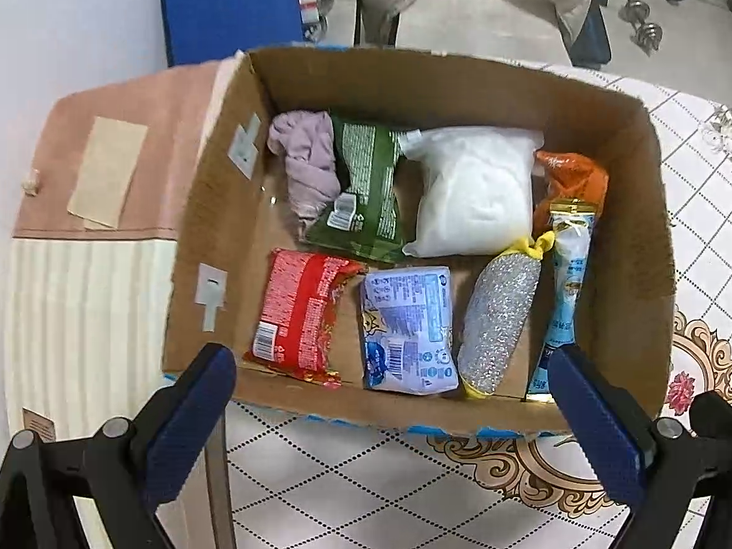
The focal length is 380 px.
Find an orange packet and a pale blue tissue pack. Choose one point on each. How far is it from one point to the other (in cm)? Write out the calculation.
Orange packet: at (572, 179), depth ≈ 31.2 cm
Pale blue tissue pack: at (409, 329), depth ≈ 31.8 cm
Difference across the image ≈ 19.5 cm
Depth difference = 31.8 - 31.2 = 0.6 cm
Straight-line distance = √(difference across the image² + depth difference²) = √(19.5² + 0.6²) = 19.5 cm
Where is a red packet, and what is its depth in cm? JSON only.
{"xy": [300, 316], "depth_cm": 31.9}
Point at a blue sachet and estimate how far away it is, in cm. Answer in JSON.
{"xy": [566, 291], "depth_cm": 30.3}
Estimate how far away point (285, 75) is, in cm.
33.7
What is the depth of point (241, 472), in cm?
31.9
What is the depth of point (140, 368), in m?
0.34
